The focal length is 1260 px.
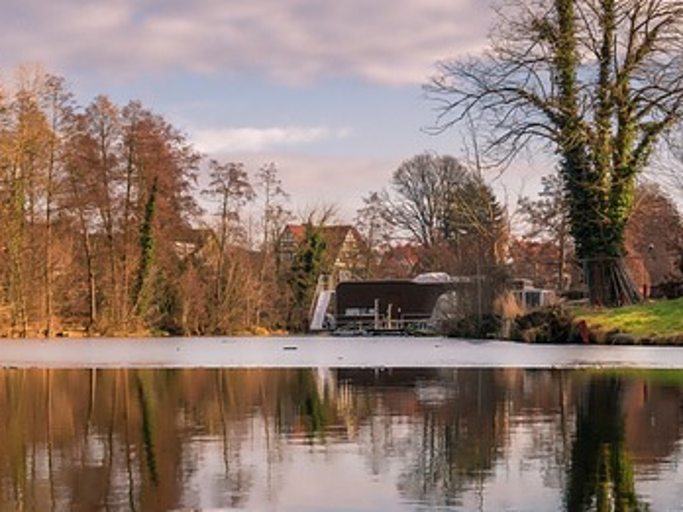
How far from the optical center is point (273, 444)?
994 cm

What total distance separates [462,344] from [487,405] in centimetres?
2811

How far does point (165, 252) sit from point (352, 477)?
69.6 meters

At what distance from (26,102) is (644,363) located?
5345 cm

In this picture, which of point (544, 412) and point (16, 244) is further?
point (16, 244)

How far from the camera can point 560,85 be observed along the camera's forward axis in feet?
140

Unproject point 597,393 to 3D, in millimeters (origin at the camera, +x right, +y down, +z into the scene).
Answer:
(3173, 1703, 15661)

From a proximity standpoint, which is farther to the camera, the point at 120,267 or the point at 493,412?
the point at 120,267

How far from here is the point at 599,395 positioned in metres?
15.3

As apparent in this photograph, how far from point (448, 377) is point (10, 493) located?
43.7 ft

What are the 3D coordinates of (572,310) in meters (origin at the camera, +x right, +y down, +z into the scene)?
(7.73, 1.84, 42.36)

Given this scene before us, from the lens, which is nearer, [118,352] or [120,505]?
[120,505]

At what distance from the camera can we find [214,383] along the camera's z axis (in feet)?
61.9

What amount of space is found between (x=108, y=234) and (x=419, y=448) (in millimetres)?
66338

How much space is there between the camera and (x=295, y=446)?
386 inches

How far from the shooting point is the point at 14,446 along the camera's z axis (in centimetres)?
963

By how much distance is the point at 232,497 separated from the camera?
6986 mm

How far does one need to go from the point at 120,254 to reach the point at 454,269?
27.7 m

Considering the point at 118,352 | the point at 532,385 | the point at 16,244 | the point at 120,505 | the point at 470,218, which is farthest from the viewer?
the point at 16,244

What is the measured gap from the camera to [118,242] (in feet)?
244

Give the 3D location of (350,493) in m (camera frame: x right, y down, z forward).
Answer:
(0.05, 1.35, 7.16)

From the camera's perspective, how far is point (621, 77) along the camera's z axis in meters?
42.3

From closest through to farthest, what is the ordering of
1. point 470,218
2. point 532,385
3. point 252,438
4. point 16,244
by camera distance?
point 252,438
point 532,385
point 470,218
point 16,244
